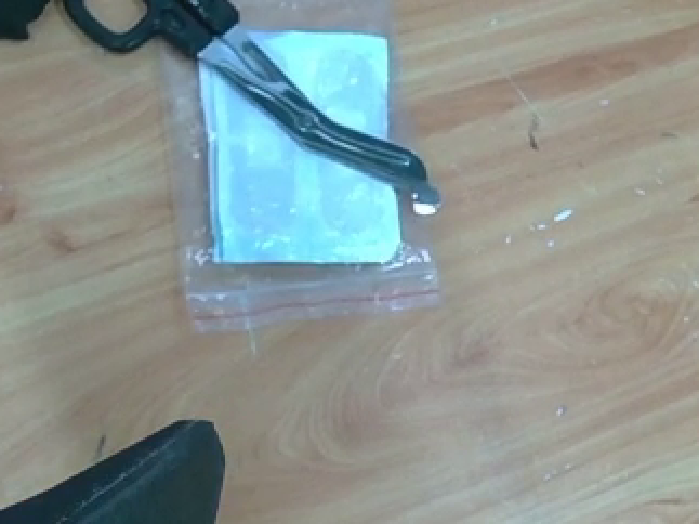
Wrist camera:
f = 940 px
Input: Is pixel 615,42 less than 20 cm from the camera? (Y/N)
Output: N
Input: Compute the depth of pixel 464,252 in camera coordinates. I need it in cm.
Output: 36.0
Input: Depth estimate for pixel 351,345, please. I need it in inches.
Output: 13.5
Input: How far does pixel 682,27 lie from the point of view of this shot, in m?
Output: 0.404
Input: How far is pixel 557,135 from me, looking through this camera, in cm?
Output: 37.9
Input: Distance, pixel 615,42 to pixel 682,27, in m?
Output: 0.036
